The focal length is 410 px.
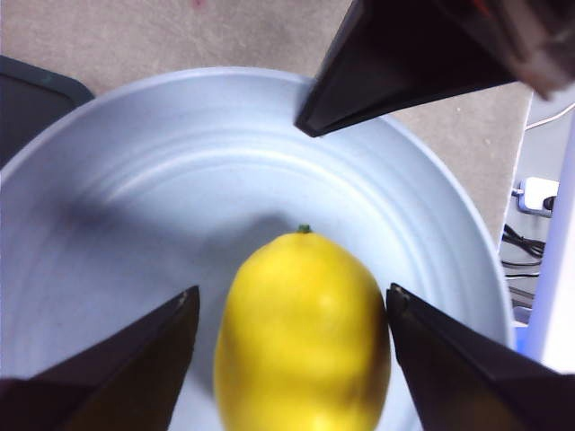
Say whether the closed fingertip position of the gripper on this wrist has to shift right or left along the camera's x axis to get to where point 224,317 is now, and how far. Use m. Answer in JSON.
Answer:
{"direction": "left", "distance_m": 0.023}

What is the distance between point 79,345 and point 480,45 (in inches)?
7.12

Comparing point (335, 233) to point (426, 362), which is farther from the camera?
point (335, 233)

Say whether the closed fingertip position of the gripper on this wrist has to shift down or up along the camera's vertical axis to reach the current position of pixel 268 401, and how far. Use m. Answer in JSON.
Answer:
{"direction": "down", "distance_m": 0.023}

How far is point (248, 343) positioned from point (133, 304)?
0.295ft

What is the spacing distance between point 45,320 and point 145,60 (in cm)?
19.5

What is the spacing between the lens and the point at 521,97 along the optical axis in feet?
0.98

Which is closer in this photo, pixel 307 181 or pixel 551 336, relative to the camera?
pixel 307 181

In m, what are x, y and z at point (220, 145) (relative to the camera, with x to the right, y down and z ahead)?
(-0.033, -0.032, 0.183)

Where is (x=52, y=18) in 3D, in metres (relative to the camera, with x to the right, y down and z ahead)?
(-0.172, -0.141, 0.290)

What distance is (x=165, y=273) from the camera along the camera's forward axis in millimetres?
190

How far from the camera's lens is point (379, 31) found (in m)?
0.10

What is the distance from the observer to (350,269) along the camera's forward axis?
129 mm

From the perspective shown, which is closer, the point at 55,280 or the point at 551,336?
the point at 55,280

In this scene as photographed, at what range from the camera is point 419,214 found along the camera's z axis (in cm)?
18.9

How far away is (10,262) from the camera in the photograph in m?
0.15

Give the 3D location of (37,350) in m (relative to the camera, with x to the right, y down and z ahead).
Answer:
(-0.103, 0.054, 0.164)

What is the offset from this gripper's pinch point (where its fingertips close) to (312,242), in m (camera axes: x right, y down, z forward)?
(0.006, -0.018, 0.002)

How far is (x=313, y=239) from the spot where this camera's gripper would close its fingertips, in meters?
0.02

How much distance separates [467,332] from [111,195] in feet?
0.48

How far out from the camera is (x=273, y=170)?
0.641 feet

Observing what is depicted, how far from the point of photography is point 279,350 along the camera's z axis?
0.11 m

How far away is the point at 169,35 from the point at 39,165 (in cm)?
18.6

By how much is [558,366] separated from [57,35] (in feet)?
1.34

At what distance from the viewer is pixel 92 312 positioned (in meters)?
0.18

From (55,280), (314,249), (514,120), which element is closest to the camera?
(314,249)

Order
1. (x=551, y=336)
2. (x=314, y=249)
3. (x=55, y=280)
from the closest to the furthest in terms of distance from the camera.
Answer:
(x=314, y=249) → (x=55, y=280) → (x=551, y=336)
